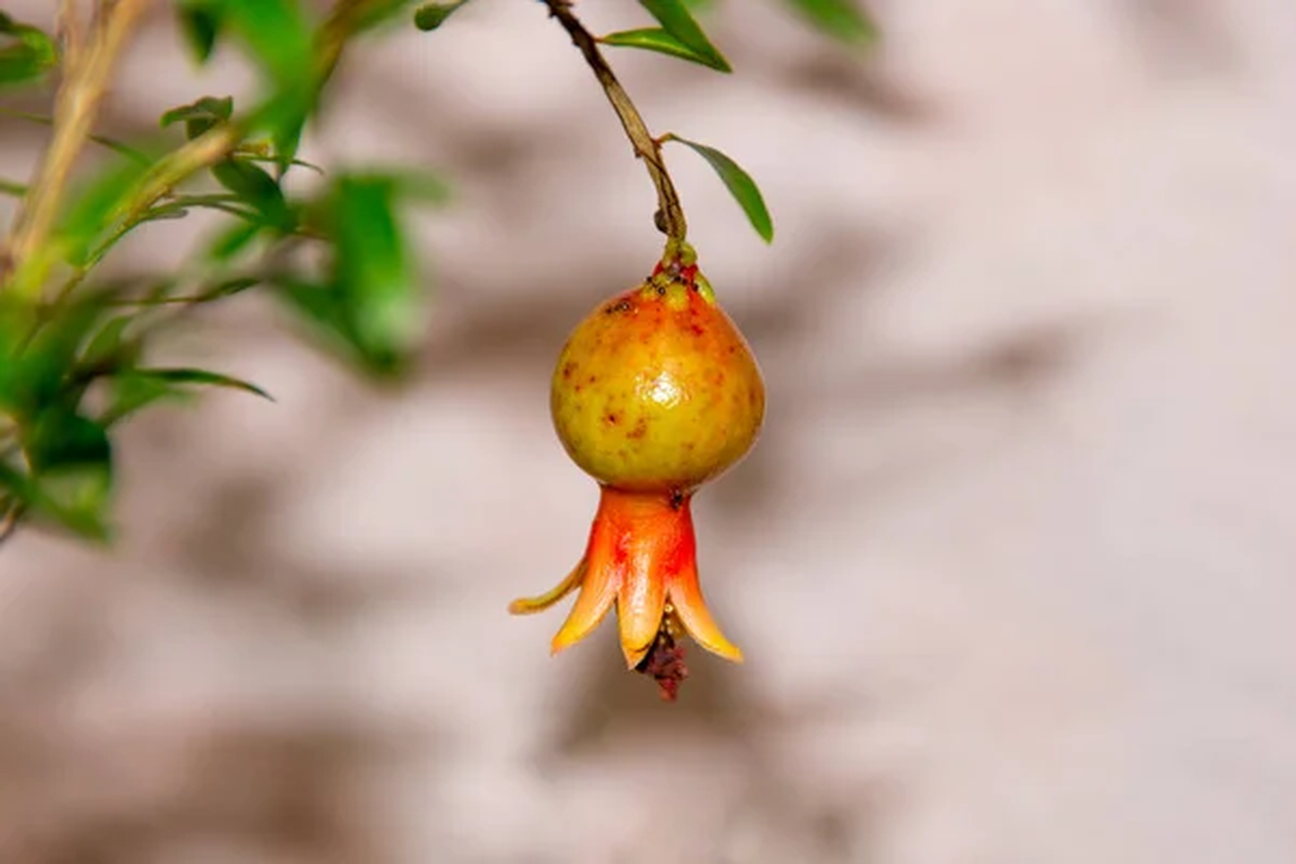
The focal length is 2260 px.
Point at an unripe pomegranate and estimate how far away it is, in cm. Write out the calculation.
Location: (653, 459)
Opposite edges: (636, 666), (670, 251)
Apparent size = √((670 − 636)² + (666 − 251)²) = 416 px
Actual size ≈ 5.3 cm
Distance from the camera = focal length × actual size / apparent size = 2260 × 5.3 / 416 = 28.8 cm
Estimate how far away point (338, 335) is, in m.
0.252
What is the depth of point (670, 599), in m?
0.298
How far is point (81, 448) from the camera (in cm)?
27.0
